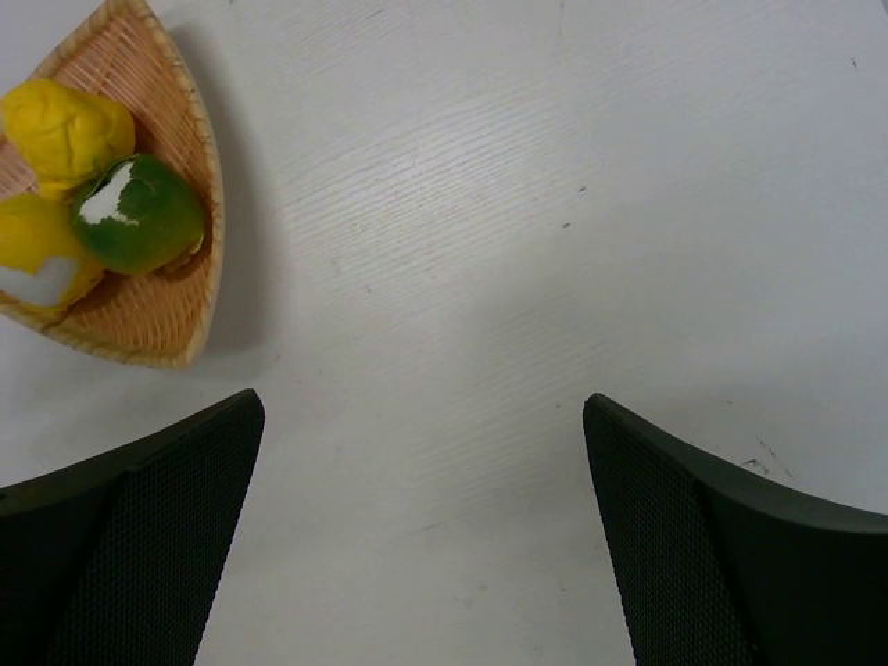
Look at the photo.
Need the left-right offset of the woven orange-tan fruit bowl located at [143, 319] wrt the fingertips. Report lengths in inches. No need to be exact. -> 7 inches to the left
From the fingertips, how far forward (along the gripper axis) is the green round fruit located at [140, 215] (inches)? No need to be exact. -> 6 inches
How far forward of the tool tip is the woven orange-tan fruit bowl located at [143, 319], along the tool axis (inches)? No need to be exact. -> 6 inches
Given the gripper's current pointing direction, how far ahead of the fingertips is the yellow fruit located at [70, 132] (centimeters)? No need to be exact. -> 20 centimeters
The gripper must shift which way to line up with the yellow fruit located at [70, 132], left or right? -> left
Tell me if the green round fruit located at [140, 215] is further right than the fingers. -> no
